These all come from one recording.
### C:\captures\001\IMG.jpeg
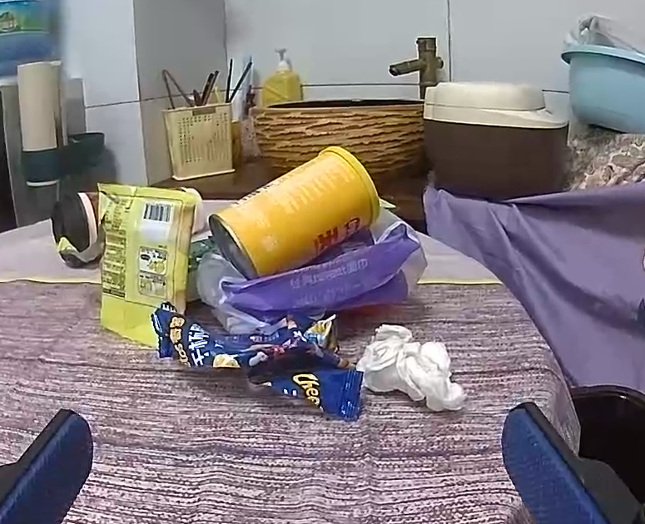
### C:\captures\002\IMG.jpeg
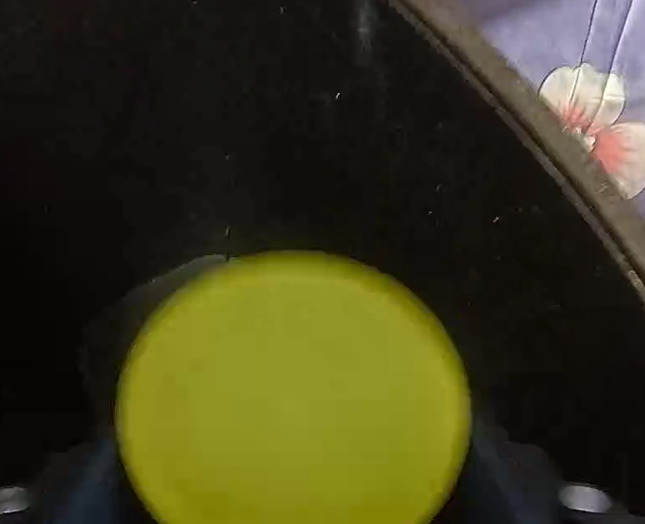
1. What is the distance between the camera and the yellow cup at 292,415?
86 mm.
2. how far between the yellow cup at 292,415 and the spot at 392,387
19 mm.
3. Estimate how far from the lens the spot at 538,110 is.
125 mm.
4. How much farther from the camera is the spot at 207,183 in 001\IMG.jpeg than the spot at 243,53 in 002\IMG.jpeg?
787 mm.
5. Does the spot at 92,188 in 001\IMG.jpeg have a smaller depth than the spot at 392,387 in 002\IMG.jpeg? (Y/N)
N.
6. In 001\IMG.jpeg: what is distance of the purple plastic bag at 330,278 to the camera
353 mm.
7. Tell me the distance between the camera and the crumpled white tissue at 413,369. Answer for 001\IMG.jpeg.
299 mm.
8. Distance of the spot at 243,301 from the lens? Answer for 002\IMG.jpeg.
97 mm.
